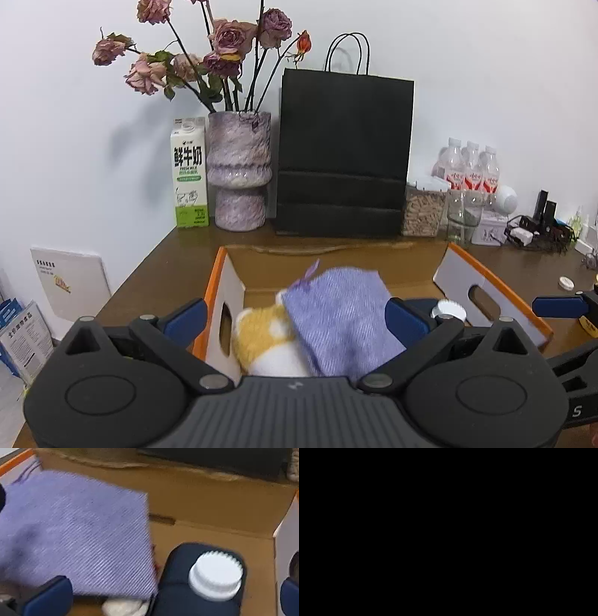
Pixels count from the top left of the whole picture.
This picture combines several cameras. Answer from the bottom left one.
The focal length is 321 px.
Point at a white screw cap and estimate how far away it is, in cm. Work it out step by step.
Location: (216, 575)
Opposite edges: (194, 565), (239, 588)
Span in pixels = √((239 - 194)² + (588 - 565)²) = 51 px
Actual span ≈ 3.9 cm
Depth = focal length × actual span / span in pixels = 321 × 3.9 / 51 = 24.5 cm
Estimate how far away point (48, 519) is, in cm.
22.3
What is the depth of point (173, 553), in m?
0.293
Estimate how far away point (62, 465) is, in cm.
37.8
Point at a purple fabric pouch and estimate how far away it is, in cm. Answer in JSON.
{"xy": [74, 532], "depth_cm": 22.6}
